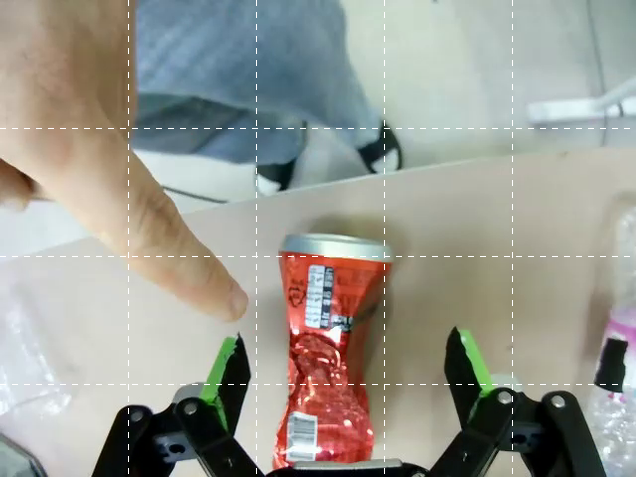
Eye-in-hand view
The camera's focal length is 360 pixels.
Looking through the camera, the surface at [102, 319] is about 23.0 centimeters away.
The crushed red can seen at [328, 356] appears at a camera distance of 13.3 centimeters.
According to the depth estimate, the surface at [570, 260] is 14.9 centimeters from the camera.
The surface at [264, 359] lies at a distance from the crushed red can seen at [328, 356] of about 7.5 centimeters.
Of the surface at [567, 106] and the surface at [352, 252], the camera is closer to the surface at [352, 252].
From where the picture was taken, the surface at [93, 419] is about 25.1 centimeters away.
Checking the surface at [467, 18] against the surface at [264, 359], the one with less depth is the surface at [264, 359].
